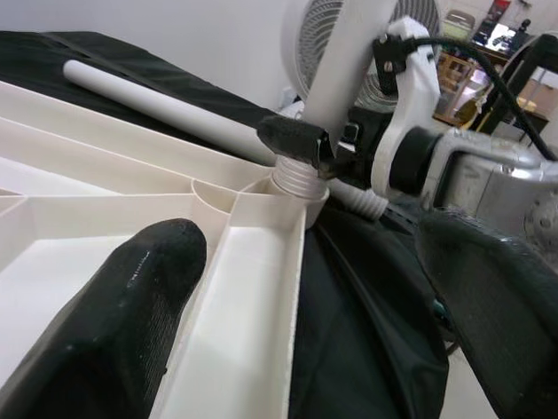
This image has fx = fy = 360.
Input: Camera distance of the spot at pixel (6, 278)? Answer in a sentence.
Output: Along the camera's viewing axis, the spot at pixel (6, 278) is 17.6 centimeters out.
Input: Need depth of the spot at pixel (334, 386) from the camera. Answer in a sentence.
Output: The spot at pixel (334, 386) has a depth from the camera of 19.0 centimeters.
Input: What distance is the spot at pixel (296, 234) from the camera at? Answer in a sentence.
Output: In camera coordinates, the spot at pixel (296, 234) has a depth of 26.3 centimeters.
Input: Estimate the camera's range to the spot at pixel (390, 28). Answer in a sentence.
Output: The camera's distance to the spot at pixel (390, 28) comes out to 22.9 centimeters.
